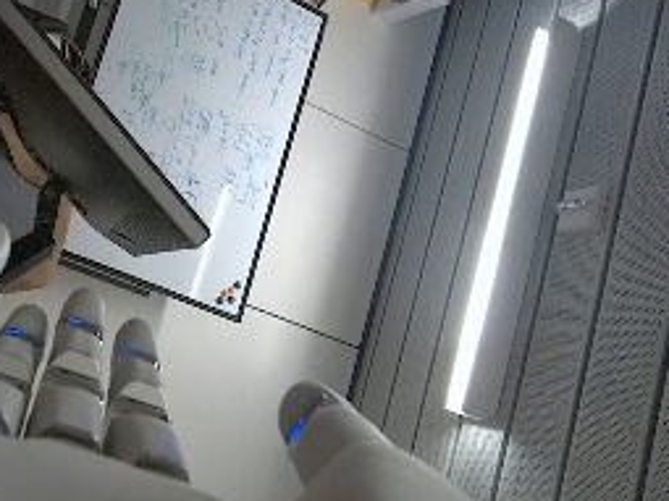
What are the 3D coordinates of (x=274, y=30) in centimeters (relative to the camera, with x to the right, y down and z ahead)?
(-25.9, -79.8, 238.3)

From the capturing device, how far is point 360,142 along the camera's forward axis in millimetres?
2881

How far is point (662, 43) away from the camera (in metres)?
2.024

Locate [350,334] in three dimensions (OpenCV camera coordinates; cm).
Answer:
(5.2, 36.7, 279.1)

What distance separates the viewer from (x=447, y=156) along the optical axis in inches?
108.64

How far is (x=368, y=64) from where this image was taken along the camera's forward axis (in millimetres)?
2930

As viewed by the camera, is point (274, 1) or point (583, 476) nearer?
point (583, 476)

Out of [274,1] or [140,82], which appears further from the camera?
[274,1]

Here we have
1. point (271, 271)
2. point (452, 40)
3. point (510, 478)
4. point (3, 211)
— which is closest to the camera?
point (3, 211)

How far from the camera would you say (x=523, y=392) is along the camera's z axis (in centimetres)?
194.1

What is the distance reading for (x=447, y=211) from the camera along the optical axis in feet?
8.615

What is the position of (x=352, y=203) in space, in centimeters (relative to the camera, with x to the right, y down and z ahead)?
(5.7, -19.5, 284.2)

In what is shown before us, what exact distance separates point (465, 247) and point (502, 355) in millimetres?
517

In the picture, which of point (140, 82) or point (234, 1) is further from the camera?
point (234, 1)

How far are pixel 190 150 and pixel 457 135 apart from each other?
1.180m

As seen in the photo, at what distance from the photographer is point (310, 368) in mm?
2674

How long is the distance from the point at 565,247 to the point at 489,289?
236 mm

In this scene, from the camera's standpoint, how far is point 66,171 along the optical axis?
2.432ft

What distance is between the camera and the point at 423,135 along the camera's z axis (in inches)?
116.66

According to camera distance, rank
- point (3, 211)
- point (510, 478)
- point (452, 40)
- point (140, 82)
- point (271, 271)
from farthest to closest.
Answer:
point (452, 40) > point (271, 271) > point (140, 82) > point (510, 478) > point (3, 211)

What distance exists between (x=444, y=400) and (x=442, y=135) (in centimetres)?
114.8

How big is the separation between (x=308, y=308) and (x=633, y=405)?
1349 mm

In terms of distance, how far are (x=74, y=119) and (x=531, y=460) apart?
1625mm
